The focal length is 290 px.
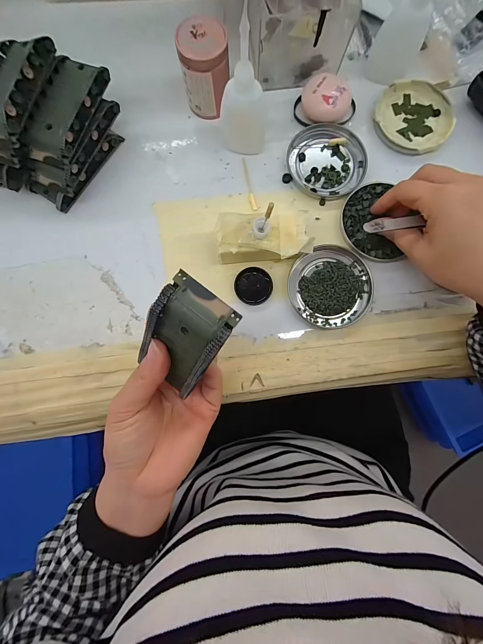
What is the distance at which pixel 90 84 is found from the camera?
24.4 cm

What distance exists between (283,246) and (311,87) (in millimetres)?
173

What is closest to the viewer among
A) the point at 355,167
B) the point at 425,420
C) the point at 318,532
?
the point at 318,532

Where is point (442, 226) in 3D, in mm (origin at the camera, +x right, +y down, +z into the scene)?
(147, -71, 206)

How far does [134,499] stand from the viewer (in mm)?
210

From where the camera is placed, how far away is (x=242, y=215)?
0.249m

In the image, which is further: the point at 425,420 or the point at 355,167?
the point at 425,420

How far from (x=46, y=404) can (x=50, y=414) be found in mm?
11

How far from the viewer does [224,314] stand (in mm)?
155

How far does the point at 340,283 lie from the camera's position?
10.60 inches

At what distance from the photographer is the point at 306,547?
0.187 metres

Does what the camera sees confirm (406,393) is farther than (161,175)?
Yes

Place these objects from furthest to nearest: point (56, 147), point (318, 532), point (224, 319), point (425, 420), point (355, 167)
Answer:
point (425, 420), point (355, 167), point (56, 147), point (318, 532), point (224, 319)

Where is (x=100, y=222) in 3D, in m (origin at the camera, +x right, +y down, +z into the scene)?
(-0.141, -0.100, 0.289)

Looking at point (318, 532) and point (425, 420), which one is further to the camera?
point (425, 420)

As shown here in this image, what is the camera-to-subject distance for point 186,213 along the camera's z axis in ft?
0.938

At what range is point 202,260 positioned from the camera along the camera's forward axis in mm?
280

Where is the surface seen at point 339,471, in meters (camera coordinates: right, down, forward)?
(0.092, 0.139, 0.274)

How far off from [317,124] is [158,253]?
20.9cm

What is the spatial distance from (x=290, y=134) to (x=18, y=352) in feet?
1.130

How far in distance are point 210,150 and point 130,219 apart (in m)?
0.108

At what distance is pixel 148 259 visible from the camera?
0.281 metres

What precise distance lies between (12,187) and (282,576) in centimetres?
37.4
